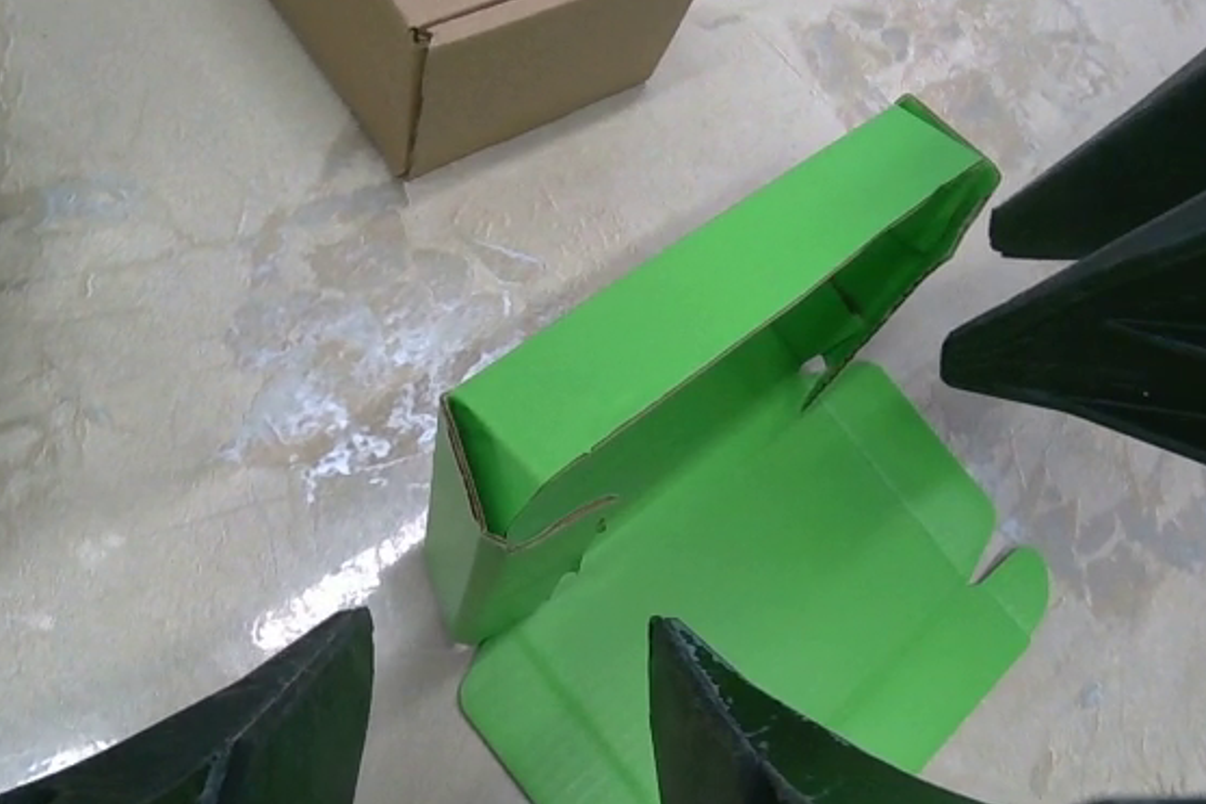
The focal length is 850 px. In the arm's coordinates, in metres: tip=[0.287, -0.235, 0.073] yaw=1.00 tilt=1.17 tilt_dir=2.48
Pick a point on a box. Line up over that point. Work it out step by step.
Box: at (451, 59)
Spot straight below the gripper: (465, 671)
Error right in the picture ≈ -0.015 m
Error up in the picture ≈ 0.134 m
Picture right, in the arm's axes = (cos(yaw), sin(yaw)) = (cos(1.00), sin(1.00)) = (0.540, 0.841)
Picture up, in the arm's axes = (-sin(yaw), cos(yaw)) = (-0.841, 0.540)
Move = error right × picture right + error up × picture up = -0.015 × (0.540, 0.841) + 0.134 × (-0.841, 0.540) = (-0.121, 0.060) m
Goal = tip + move = (0.287, -0.235) + (-0.121, 0.060) = (0.166, -0.175) m
Distance to move = √((-0.121)² + 0.060²) = 0.135 m
Lined up already (within 0.02 m)? 0.135 ≥ 0.02, so no
